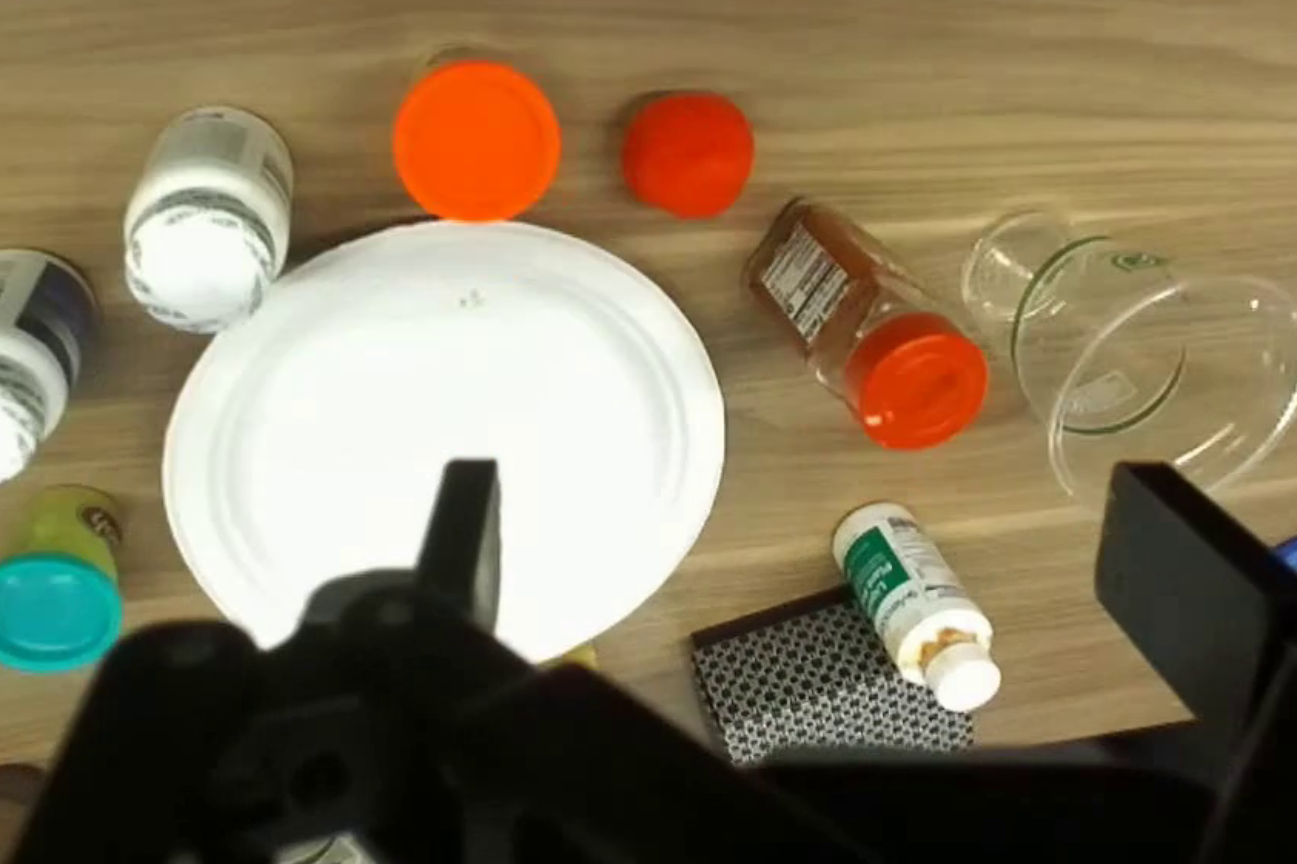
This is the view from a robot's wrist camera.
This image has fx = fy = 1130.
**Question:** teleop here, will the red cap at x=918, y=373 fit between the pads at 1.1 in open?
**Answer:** no

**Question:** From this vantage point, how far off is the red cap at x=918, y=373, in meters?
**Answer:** 0.353 m

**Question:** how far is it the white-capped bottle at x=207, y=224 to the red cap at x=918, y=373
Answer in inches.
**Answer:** 8.5 in

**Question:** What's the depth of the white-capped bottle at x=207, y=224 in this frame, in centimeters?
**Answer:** 31.0 cm

